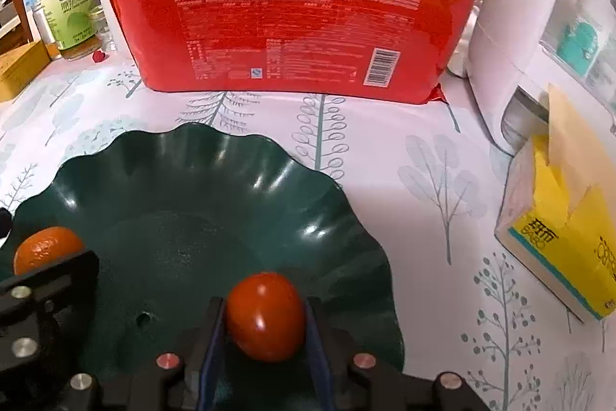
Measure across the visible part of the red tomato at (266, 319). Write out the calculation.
Actual size: about 3.6 cm
Edges: (266, 271), (266, 362)
Size in the image = 362 - 271 = 91 px
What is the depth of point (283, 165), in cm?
16.1
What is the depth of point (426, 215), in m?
0.17
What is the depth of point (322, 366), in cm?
8.0
